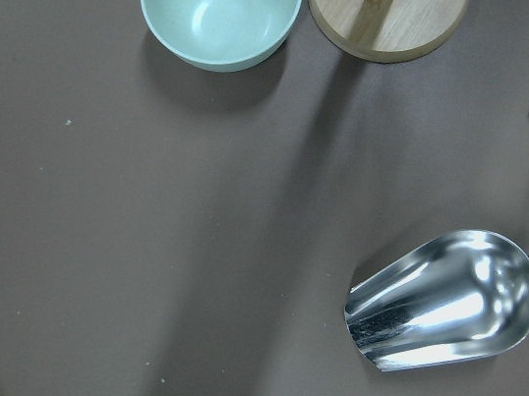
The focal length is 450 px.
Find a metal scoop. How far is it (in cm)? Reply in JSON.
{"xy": [448, 300], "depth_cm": 37.0}
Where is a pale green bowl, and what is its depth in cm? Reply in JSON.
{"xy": [220, 15], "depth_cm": 42.3}
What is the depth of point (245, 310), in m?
0.390
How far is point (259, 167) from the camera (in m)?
0.409
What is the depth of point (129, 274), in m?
0.398
